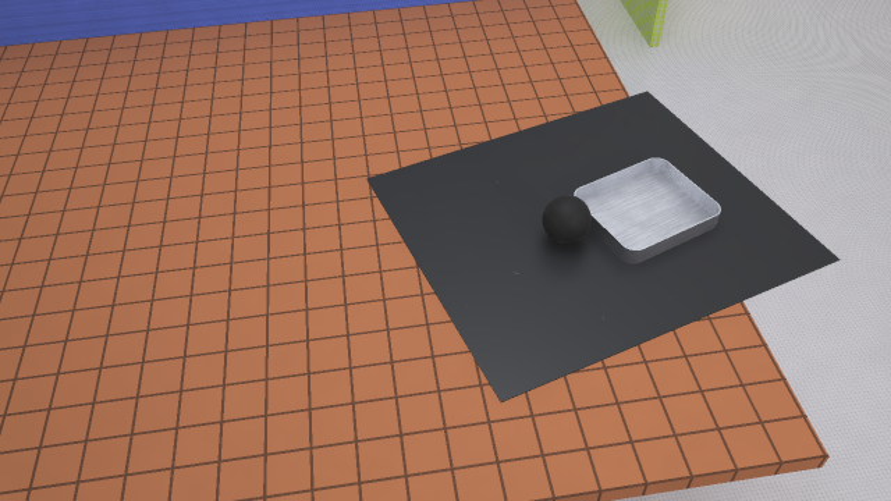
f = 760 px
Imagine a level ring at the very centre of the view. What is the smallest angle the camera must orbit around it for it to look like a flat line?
roughly 46 deg
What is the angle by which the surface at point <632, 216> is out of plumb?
roughly 90 deg
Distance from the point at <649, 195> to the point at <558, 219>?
roughly 19 centimetres
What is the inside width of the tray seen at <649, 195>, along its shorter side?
roughly 14 centimetres
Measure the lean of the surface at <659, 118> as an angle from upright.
roughly 90 deg
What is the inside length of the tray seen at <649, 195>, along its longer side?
roughly 16 centimetres
